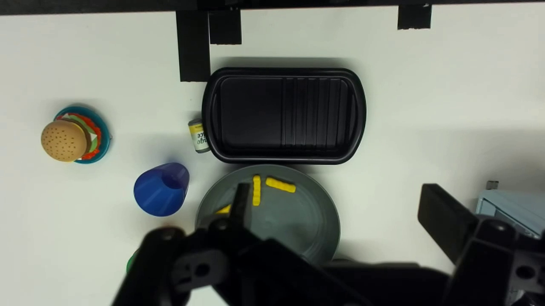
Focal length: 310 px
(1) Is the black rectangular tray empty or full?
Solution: Empty
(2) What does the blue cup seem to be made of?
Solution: The blue cup seems to be made of plastic.
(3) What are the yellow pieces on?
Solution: The yellow pieces are on a round grey plate.
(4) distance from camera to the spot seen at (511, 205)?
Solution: Looks like 18.3 inches.
